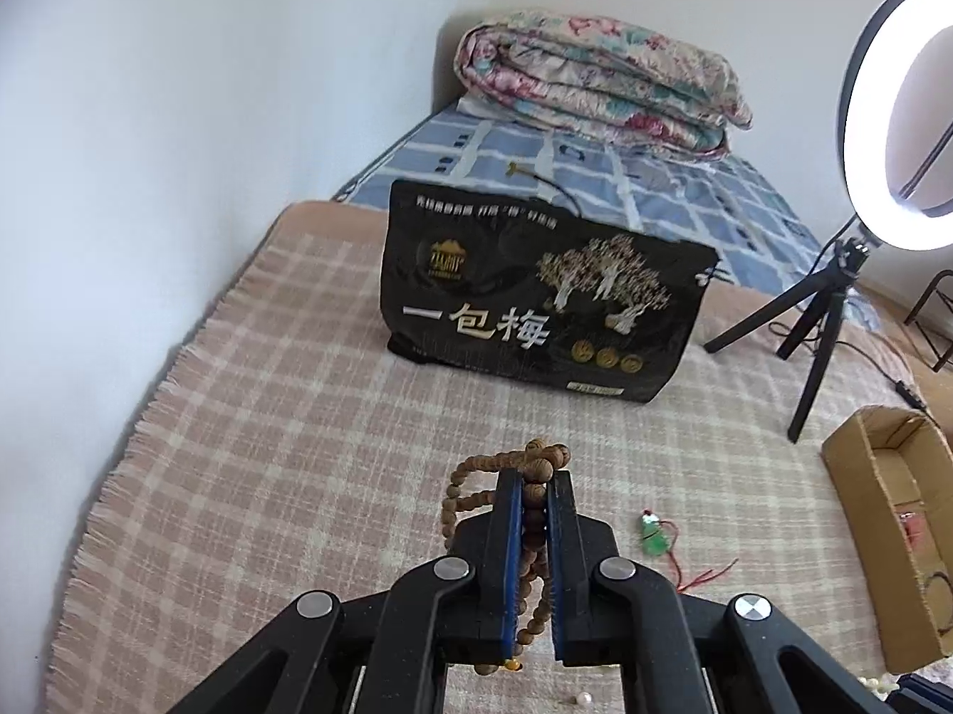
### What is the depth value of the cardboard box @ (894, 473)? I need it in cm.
36.3 centimetres.

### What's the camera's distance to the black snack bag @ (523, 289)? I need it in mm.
Roughly 317 millimetres from the viewpoint.

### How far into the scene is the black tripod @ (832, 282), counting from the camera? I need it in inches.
About 12.9 inches.

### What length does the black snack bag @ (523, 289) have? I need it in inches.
Probably 9.2 inches.

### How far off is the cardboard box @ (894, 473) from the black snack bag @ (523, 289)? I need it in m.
Straight line: 0.460 metres.

